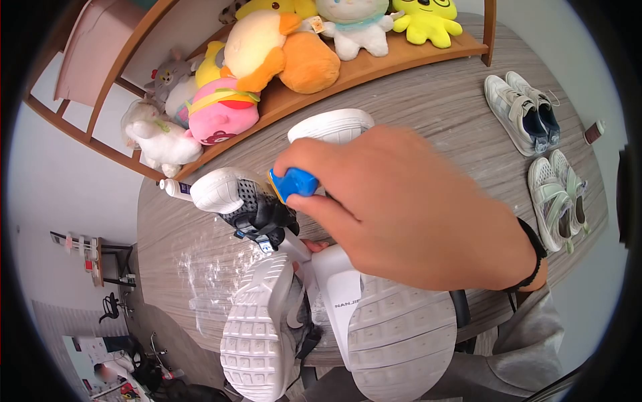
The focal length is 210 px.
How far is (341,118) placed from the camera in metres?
0.143

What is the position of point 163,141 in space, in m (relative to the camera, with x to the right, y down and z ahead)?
(-0.371, -0.132, 0.363)

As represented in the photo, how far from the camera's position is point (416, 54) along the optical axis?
0.322 metres

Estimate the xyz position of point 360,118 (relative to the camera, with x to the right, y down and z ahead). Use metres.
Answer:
(0.031, -0.062, 0.152)

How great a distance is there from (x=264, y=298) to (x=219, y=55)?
54.4 centimetres

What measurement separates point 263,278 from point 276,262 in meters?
0.025

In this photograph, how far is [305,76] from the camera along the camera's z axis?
0.309m

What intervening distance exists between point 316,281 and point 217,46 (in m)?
0.589

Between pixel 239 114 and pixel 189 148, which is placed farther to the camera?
pixel 189 148

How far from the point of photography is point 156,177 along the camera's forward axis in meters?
0.465

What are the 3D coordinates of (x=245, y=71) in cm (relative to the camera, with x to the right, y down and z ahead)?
(-14.7, -24.3, 32.2)

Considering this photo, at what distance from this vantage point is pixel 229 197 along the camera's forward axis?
0.186 metres

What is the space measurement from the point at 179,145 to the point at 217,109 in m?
0.145

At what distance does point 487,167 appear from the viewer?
282 mm

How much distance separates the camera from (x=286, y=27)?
0.924 feet

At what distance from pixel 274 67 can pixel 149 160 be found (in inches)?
18.33

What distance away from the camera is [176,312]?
1.634ft

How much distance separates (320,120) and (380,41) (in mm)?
346

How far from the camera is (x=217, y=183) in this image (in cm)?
17.4
